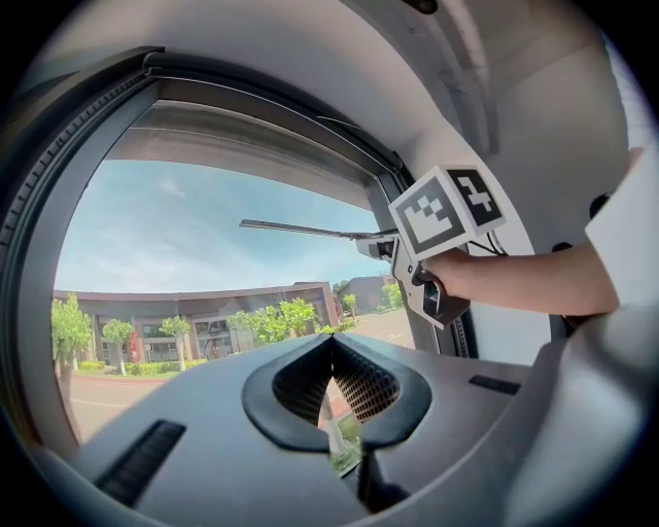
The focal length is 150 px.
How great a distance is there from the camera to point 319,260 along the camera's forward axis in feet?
1.376

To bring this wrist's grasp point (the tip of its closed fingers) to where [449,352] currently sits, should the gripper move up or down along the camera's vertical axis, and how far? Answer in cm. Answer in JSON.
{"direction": "down", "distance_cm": 24.0}

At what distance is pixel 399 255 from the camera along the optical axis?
0.529ft

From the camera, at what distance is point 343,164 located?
494 mm

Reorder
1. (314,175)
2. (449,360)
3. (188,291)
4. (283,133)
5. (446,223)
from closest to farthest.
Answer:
(449,360) → (446,223) → (188,291) → (283,133) → (314,175)

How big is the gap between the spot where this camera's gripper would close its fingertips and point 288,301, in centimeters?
26.4

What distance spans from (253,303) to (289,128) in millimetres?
424

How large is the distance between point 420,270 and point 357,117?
1.558 ft

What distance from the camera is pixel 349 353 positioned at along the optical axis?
83 mm

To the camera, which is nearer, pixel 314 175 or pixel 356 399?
pixel 356 399

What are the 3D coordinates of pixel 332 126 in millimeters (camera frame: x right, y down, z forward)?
(2, -317, 298)

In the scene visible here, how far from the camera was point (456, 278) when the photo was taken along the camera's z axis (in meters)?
0.135

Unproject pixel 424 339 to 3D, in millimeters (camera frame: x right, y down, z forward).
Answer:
(324, 273, 461)

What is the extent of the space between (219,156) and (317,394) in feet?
1.522

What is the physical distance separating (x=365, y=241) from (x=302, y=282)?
0.207m

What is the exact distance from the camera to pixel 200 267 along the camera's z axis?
243 mm

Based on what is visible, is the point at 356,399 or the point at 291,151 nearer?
the point at 356,399

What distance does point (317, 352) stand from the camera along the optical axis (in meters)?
0.086

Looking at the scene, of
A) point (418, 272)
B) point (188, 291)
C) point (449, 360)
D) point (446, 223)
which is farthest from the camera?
point (188, 291)

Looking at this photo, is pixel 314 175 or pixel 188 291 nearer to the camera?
pixel 188 291

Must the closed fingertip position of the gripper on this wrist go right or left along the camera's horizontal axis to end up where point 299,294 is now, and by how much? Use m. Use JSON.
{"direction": "left", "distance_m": 0.086}

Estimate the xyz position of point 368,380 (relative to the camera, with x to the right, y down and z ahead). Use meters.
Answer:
(0.020, 0.064, 0.070)

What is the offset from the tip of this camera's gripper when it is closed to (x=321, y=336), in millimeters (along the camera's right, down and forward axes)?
(-14, -3, -13)

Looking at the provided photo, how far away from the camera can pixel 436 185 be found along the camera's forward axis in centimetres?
10.1

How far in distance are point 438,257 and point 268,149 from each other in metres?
0.462

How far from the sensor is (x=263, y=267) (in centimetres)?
33.0

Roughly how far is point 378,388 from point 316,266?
1.168ft
